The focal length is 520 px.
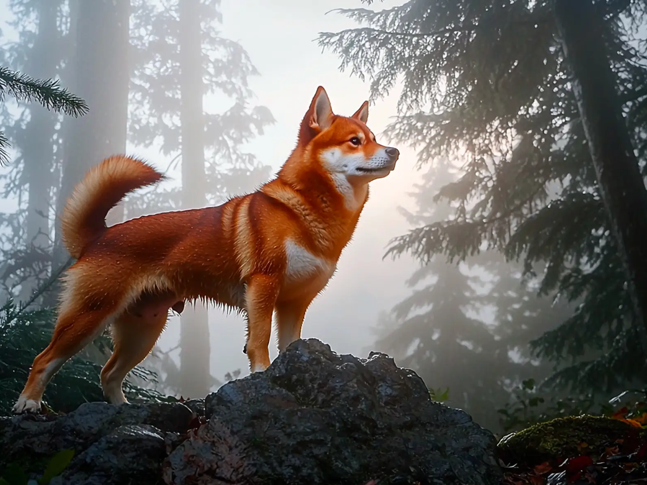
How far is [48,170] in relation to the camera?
62.0 ft

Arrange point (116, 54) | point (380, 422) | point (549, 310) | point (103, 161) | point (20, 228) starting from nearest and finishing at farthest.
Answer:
point (380, 422) → point (103, 161) → point (116, 54) → point (549, 310) → point (20, 228)

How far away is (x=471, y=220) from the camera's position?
29.2 feet

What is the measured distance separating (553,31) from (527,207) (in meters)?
3.05

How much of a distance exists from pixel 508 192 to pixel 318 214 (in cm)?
616

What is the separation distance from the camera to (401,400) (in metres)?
2.99

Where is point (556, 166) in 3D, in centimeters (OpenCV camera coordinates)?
(370, -120, 819)

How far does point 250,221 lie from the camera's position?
3224mm

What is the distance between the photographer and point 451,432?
2.93m

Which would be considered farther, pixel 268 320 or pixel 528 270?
pixel 528 270

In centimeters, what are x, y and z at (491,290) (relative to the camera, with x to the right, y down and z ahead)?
(606, 174, 1868)

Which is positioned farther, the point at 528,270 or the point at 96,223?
the point at 528,270

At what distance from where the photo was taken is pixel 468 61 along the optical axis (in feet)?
25.7

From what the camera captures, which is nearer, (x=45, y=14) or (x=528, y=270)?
(x=528, y=270)

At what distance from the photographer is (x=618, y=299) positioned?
24.8 ft

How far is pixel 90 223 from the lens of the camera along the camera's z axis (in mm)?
3364

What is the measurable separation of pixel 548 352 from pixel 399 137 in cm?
455

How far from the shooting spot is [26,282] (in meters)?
17.1

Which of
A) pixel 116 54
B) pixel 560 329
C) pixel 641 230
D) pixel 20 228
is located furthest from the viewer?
pixel 20 228

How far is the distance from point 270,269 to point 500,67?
20.2 ft

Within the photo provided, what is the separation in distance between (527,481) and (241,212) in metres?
2.24

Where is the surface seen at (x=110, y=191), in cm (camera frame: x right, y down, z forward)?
(-136, -33, 331)

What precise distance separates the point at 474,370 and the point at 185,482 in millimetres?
14869
